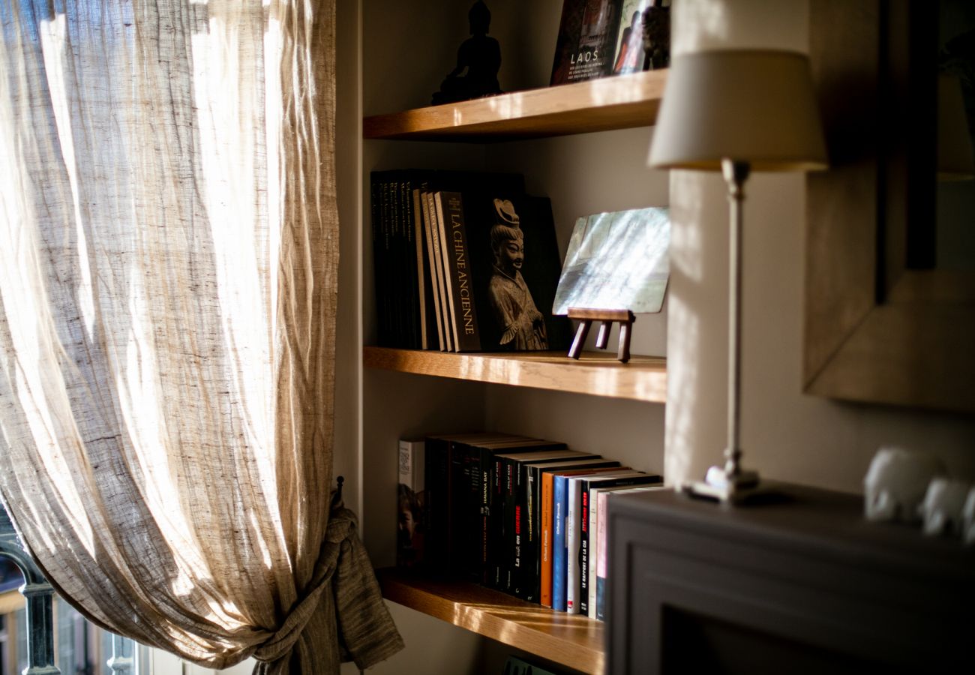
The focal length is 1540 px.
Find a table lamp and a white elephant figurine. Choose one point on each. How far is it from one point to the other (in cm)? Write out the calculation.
Table lamp: at (738, 143), depth ≈ 192.3 cm
White elephant figurine: at (898, 483), depth ≈ 191.7 cm
Offset across the image ≈ 46.9 cm
Depth offset = 192.3 - 191.7 = 0.6 cm
Total distance = sqrt(offset across the image^2 + depth offset^2) = sqrt(46.9^2 + 0.6^2) = 46.9 cm
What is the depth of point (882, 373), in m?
2.014
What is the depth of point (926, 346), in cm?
198.0
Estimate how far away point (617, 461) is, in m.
2.658
